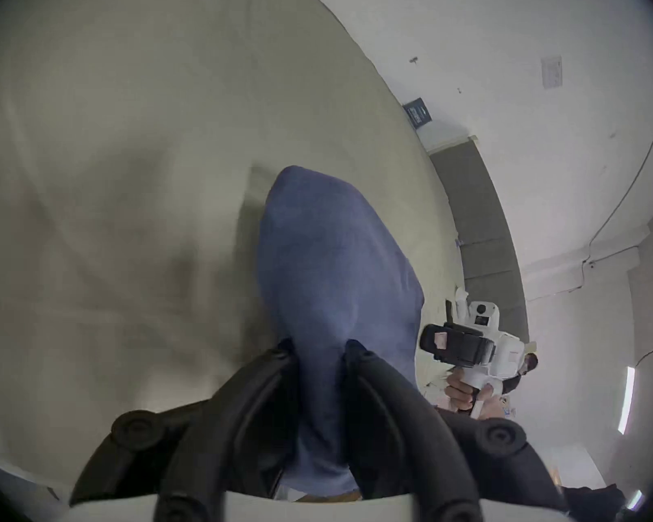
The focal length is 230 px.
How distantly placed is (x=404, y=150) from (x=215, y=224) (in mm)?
669

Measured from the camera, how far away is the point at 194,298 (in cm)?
11.6

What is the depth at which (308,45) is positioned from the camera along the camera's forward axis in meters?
0.283

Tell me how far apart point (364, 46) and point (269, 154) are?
40.32 inches

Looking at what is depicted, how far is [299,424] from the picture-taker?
0.293ft

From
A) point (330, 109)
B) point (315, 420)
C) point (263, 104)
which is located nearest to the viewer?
point (315, 420)

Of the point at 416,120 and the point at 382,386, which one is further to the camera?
the point at 416,120

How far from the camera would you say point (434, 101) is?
956 millimetres

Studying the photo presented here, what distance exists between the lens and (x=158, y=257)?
0.335ft

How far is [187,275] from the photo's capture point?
11.5 cm

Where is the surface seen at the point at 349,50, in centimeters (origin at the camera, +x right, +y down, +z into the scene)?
(7.4, -64.5, 50.9)

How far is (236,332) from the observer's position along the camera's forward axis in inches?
5.28

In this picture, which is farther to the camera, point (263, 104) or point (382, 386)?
point (263, 104)

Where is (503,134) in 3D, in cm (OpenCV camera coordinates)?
(116.5, -80.2, 105.5)

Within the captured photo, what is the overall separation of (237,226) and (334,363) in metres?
0.105

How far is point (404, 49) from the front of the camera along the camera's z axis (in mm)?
698

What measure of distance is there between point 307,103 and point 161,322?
0.271 m

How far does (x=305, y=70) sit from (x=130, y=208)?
0.978ft

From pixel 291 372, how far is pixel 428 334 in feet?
0.736

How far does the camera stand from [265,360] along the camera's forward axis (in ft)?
0.280

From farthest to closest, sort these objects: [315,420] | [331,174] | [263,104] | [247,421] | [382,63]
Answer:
[382,63]
[331,174]
[263,104]
[315,420]
[247,421]

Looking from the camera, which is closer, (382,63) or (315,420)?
(315,420)

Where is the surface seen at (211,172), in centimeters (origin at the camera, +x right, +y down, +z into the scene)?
(-7.6, -5.8, 13.3)
